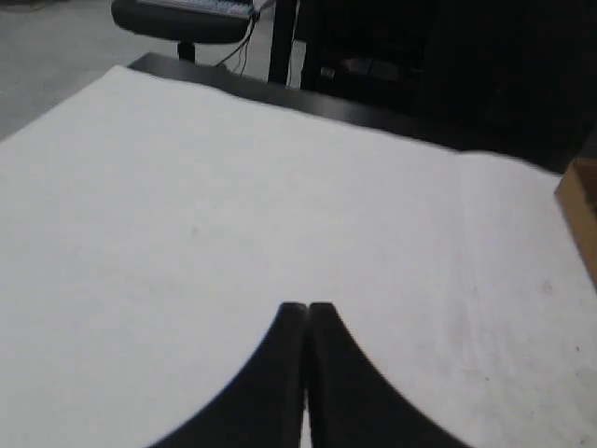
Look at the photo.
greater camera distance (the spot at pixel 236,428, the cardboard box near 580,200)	cardboard box near 580,200
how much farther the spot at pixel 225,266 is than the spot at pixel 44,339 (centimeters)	6.4
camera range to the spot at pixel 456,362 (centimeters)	29.3
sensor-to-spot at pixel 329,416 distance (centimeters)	6.9
